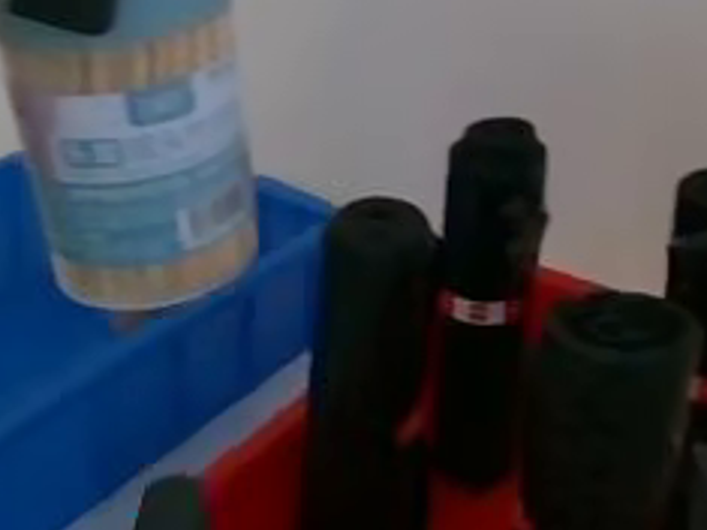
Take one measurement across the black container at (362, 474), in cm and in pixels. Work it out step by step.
Actual size ~ 3.4 cm
Opposite edges: (309, 410), (411, 418)
Size in pixels = sqrt((411 - 309)**2 + (418 - 410)**2) = 102 px
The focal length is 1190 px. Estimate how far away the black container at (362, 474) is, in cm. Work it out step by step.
Distance from the camera = focal length * actual size / size in pixels = 1190 * 3.4 / 102 = 39.7 cm
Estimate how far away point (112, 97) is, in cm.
23.1
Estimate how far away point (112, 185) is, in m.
0.24
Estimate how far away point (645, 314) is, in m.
0.34
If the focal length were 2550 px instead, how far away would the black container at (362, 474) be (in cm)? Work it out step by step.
Distance from the camera = focal length * actual size / size in pixels = 2550 * 3.4 / 102 = 85.0 cm
